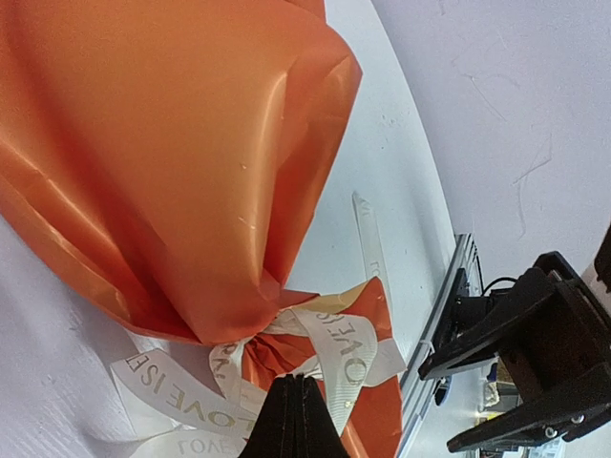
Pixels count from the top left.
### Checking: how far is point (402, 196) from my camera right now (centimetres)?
about 41.9 cm

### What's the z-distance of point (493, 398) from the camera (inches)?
about 28.4 in

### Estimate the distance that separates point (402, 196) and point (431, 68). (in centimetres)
about 26.8 cm

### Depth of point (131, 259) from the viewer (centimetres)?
about 10.8 cm

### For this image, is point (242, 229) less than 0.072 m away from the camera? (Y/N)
N

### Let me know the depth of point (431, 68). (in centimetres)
about 49.8 cm

